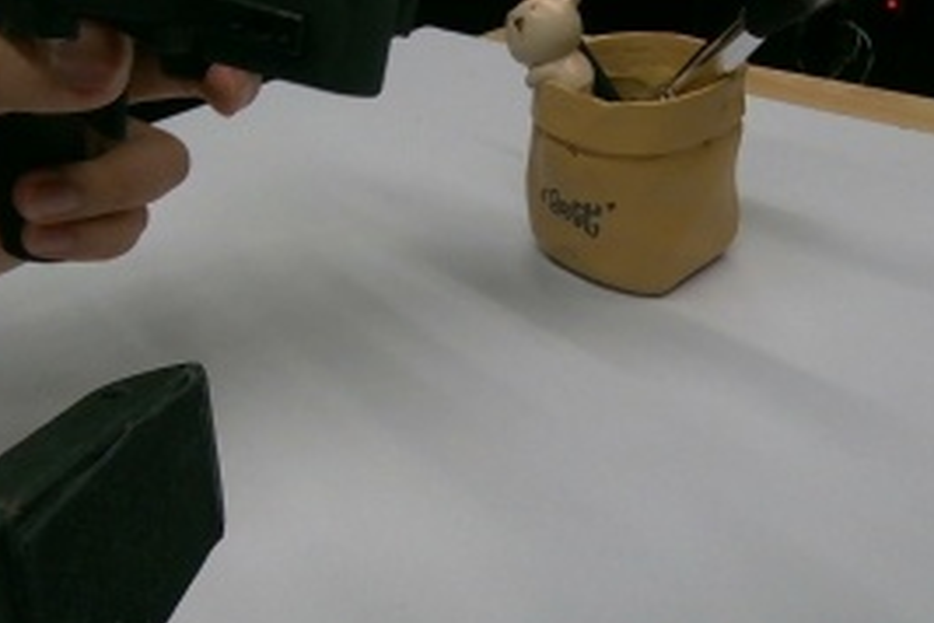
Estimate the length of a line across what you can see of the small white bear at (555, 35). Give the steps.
Real size ~ 2.6 cm
Opposite edges: (509, 41), (582, 32)
Size in pixels = sqrt((582 - 509)**2 + (41 - 32)**2) = 74 px
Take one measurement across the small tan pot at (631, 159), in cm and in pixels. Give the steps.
Real size ~ 10.2 cm
Opposite edges: (626, 288), (641, 33)
Size in pixels = sqrt((641 - 626)**2 + (288 - 33)**2) = 255 px
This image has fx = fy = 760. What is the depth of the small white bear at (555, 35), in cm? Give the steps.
Distance from the camera = focal length * real size / size in pixels = 760 * 2.6 / 74 = 26.7 cm
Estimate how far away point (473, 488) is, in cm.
22.6
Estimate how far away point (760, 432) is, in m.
0.231
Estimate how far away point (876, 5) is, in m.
1.733
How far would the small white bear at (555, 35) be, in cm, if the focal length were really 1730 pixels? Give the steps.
Distance from the camera = focal length * real size / size in pixels = 1730 * 2.6 / 74 = 60.8 cm
